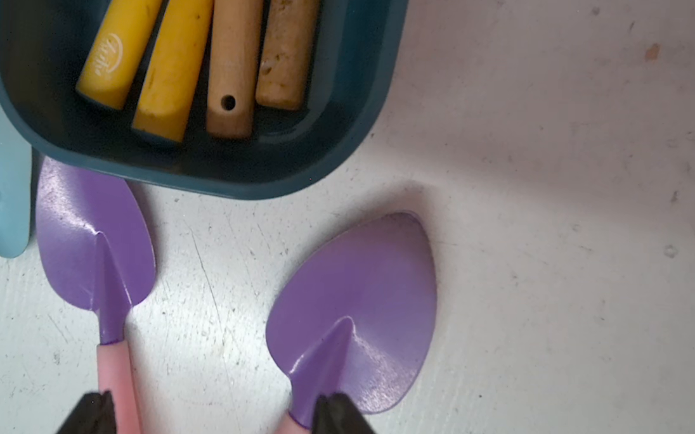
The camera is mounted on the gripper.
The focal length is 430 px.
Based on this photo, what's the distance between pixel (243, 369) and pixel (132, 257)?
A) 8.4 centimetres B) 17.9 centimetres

A

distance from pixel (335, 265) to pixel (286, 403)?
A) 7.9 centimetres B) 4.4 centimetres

A

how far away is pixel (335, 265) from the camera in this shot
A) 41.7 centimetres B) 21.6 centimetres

B

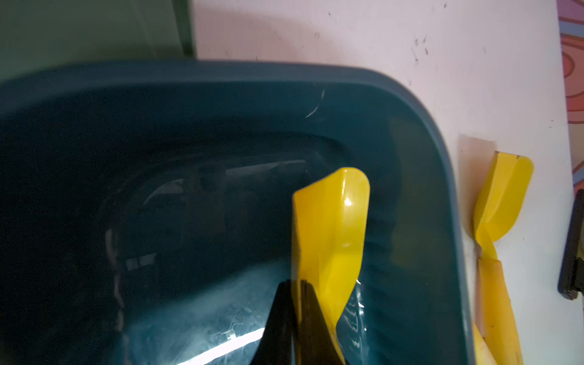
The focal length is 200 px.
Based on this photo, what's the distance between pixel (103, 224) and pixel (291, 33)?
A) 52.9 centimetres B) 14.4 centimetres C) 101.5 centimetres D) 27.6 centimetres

B

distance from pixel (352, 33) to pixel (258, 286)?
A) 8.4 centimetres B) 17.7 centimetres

B

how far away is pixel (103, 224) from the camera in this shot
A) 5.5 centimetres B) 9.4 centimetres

B

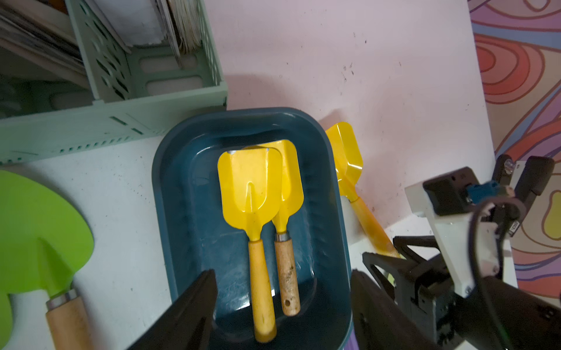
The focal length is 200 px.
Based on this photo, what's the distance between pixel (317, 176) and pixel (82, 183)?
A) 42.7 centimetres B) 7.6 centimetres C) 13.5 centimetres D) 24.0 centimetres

D

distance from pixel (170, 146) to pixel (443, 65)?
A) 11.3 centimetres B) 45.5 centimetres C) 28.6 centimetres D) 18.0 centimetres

B

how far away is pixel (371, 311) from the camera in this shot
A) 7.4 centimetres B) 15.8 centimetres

A

